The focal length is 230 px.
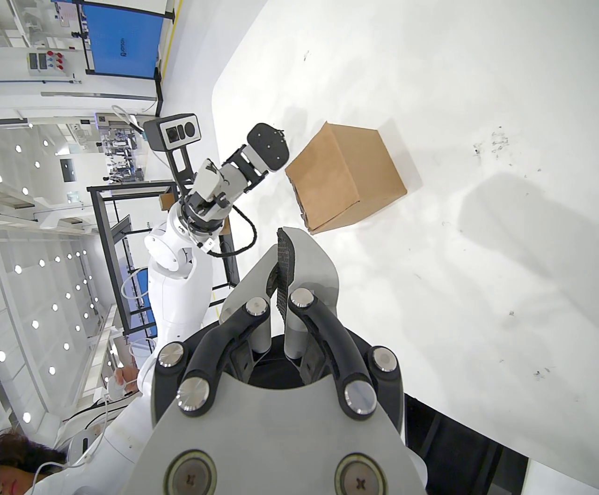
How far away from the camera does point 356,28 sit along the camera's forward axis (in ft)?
0.766

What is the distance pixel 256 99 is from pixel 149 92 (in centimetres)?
468.9

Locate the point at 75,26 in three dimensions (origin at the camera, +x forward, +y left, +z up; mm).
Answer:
(2728, 2885, 3004)

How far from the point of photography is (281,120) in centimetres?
37.9

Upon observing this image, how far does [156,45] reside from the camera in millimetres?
3163

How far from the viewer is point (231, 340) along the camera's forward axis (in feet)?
0.235

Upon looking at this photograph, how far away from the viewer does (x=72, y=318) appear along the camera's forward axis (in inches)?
174.98

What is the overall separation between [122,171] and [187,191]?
17.271 ft

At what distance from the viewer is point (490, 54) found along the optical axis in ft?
0.489

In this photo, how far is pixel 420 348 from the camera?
0.250 metres

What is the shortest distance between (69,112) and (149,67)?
1490 mm

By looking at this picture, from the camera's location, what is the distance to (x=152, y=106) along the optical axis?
3.981 m

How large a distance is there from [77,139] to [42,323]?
135.57 inches

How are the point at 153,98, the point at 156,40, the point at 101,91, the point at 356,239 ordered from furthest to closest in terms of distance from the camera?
the point at 153,98, the point at 101,91, the point at 156,40, the point at 356,239

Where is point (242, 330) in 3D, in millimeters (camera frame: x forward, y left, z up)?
(74, 14, -29)

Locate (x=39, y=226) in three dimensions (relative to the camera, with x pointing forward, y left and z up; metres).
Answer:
(4.067, 4.666, 0.290)

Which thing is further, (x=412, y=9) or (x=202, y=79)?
(x=202, y=79)

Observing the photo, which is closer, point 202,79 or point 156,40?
point 202,79

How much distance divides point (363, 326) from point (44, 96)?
5021 mm

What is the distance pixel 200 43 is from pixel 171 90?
1618mm

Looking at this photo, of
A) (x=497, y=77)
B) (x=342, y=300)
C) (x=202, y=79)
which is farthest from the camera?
(x=202, y=79)

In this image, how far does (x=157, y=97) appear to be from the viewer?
12.642 ft
